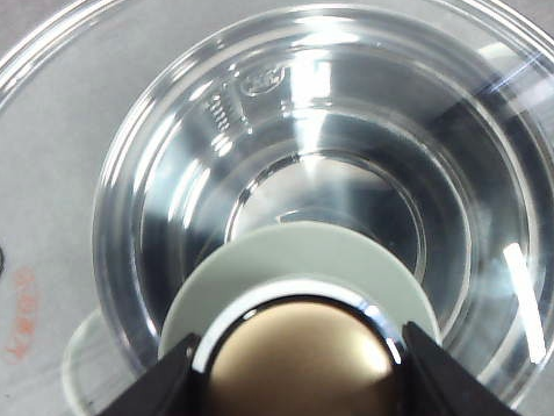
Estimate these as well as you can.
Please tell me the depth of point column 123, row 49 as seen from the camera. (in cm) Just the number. 44.3
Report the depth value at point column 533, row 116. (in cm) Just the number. 26.3
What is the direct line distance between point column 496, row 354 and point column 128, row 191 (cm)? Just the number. 20.9
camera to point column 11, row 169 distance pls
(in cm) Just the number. 43.0
